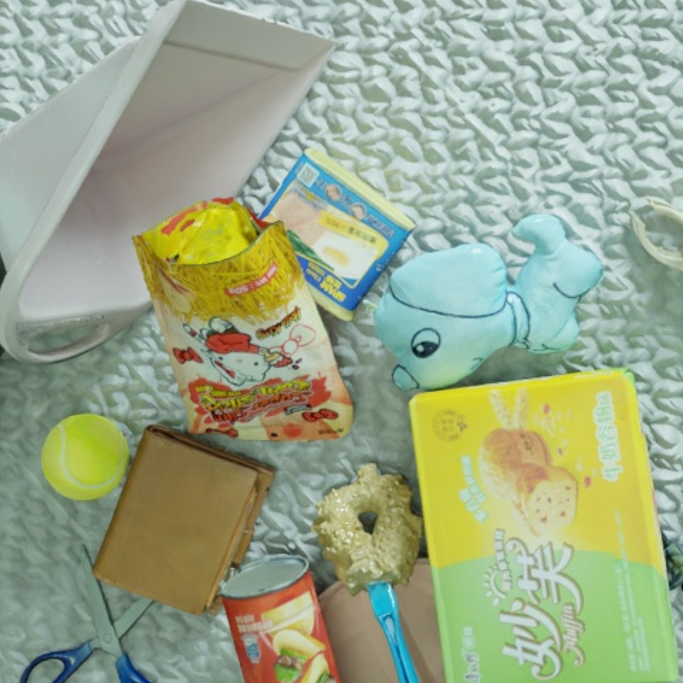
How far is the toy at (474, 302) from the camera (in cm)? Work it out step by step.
Edges: (379, 340), (601, 264)
Physical span ≈ 16.7 cm
Apparent span = sqrt((601 - 379)^2 + (340 - 264)^2) = 235 px
Focal length ≈ 1300 px
Depth = focal length * physical span / apparent span = 1300 * 16.7 / 235 = 92.4 cm
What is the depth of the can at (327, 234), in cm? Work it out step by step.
Edges: (270, 197), (381, 275)
Physical span ≈ 9.7 cm
Apparent span = sqrt((381 - 270)^2 + (275 - 197)^2) = 136 px
Depth = focal length * physical span / apparent span = 1300 * 9.7 / 136 = 92.7 cm
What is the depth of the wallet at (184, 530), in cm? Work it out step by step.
Edges: (212, 445), (153, 600)
Physical span ≈ 12.7 cm
Apparent span = sqrt((212 - 153)^2 + (600 - 445)^2) = 166 px
Depth = focal length * physical span / apparent span = 1300 * 12.7 / 166 = 99.5 cm
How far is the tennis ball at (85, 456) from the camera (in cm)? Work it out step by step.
Edges: (40, 457), (129, 457)
Physical span ≈ 6.8 cm
Apparent span = 129 - 40 = 89 px
Depth = focal length * physical span / apparent span = 1300 * 6.8 / 89 = 99.3 cm
